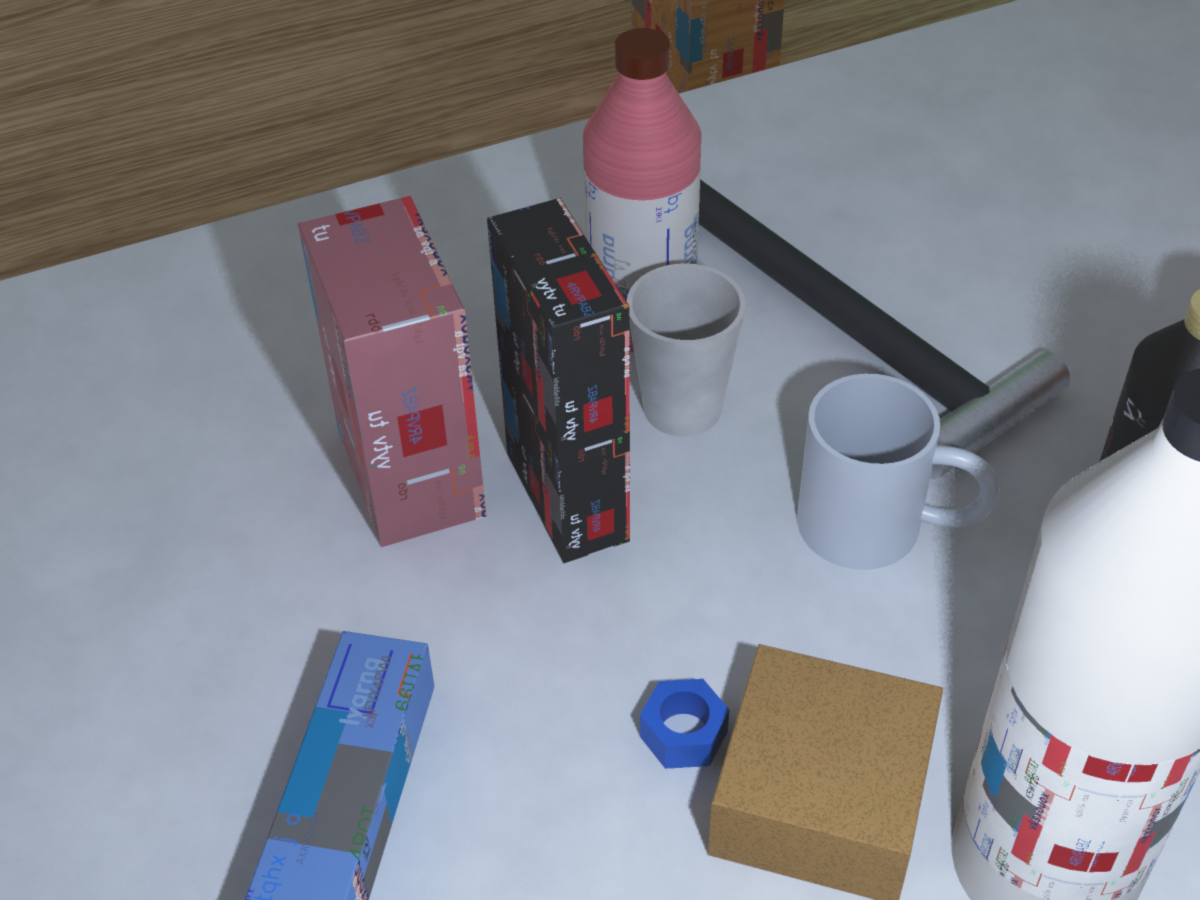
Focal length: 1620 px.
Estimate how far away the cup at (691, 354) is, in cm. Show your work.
True span ~ 9.9 cm
Endpoints: (682, 264), (699, 433)
Span in pixels = sqrt((699 - 682)**2 + (433 - 264)**2) = 170 px
Depth = focal length * true span / span in pixels = 1620 * 9.9 / 170 = 94.3 cm
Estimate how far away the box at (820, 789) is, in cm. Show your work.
True span ~ 10.3 cm
Endpoints: (799, 879), (850, 665)
Span in pixels = sqrt((850 - 799)**2 + (879 - 665)**2) = 220 px
Depth = focal length * true span / span in pixels = 1620 * 10.3 / 220 = 75.8 cm
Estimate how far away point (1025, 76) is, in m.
1.20
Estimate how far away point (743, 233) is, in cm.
104.4
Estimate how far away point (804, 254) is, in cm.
102.9
